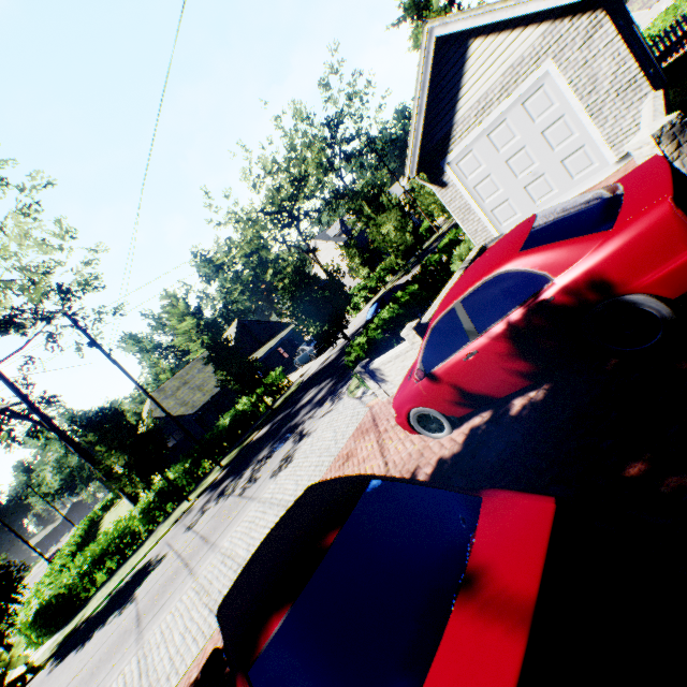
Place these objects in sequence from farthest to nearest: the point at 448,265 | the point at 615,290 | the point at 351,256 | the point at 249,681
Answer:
the point at 351,256
the point at 448,265
the point at 615,290
the point at 249,681

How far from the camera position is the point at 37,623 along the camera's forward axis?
54.0 feet

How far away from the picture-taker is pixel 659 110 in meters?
6.31

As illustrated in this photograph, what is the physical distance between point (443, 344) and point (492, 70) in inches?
340

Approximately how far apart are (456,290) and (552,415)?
186 centimetres

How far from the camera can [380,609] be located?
1671mm

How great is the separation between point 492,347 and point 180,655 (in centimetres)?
924

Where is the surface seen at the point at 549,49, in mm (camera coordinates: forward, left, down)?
(8133, -4867, -6951)

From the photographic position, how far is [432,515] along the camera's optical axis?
6.49 ft

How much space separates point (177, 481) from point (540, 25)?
25.6 meters

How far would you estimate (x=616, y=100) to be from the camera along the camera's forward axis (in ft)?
26.3

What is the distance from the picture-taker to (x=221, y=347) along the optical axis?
22.6 metres

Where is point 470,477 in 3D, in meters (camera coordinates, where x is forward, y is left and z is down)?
(4.17, -1.54, 1.62)

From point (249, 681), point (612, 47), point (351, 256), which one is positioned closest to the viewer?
point (249, 681)

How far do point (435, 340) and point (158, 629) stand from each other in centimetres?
1091

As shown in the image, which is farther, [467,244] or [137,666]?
[467,244]

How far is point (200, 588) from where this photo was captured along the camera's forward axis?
9.40 meters

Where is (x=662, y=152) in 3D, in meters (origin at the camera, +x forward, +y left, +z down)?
(4.58, -4.26, -2.54)

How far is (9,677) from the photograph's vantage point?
16.1 meters

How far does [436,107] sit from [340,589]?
11963 mm

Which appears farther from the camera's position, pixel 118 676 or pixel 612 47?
pixel 118 676

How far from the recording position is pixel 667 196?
2.76 meters

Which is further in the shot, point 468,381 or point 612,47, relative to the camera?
point 612,47
